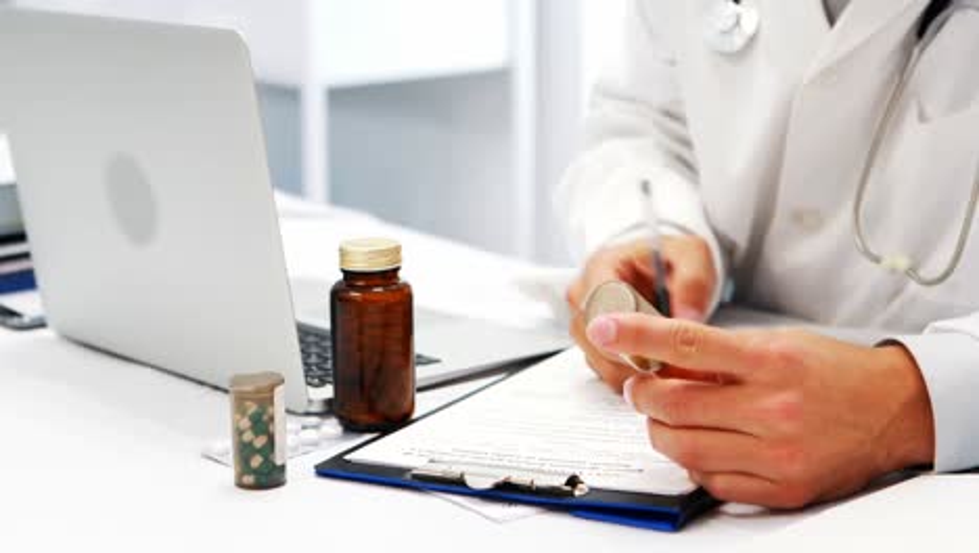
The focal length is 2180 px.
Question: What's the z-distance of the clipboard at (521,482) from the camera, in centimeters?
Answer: 119.9 centimeters.

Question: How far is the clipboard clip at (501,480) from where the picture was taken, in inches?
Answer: 47.4 inches.

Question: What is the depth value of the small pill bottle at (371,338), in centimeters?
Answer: 129.0 centimeters.

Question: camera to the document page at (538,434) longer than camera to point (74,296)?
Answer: No.

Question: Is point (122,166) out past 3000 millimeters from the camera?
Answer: No.

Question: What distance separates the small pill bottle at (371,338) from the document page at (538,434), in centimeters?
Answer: 11.4 centimeters.

